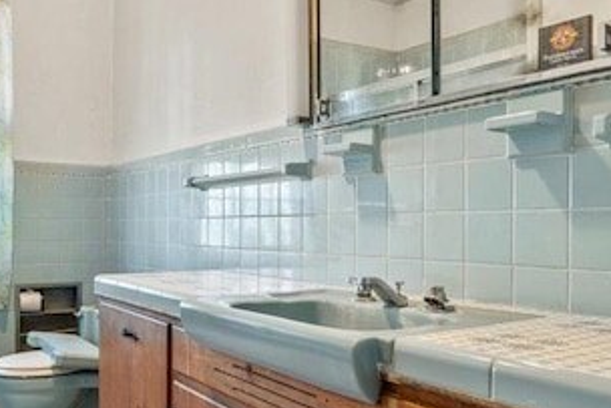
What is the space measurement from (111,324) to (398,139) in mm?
1125

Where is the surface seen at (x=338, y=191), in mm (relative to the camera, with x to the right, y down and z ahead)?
(92, -34, 1840)

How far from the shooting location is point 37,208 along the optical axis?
124 inches

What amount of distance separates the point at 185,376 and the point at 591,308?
3.16 feet

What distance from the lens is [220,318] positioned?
123 cm

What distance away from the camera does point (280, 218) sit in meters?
2.06

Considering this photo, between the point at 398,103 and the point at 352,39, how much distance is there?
0.32 metres

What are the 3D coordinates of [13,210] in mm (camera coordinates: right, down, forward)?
(-1580, 32, 3000)

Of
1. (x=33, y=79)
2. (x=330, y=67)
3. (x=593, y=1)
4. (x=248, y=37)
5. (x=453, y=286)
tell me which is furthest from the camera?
(x=33, y=79)

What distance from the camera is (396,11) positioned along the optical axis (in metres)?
1.71

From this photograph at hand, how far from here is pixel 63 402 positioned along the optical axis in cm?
240

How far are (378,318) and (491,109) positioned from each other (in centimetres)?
56

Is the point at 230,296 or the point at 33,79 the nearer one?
the point at 230,296

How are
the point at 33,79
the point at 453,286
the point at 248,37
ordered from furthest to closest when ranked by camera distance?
1. the point at 33,79
2. the point at 248,37
3. the point at 453,286

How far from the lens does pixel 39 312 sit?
3108 millimetres

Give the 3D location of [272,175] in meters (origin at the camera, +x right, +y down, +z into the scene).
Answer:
(-0.12, -0.10, 2.07)

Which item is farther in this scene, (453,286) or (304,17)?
(304,17)

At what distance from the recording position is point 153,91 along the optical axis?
2.97 metres

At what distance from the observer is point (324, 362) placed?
3.20 ft

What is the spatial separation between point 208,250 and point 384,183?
39.7 inches

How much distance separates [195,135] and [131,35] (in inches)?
39.3

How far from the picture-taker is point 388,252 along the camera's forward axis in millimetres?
1665
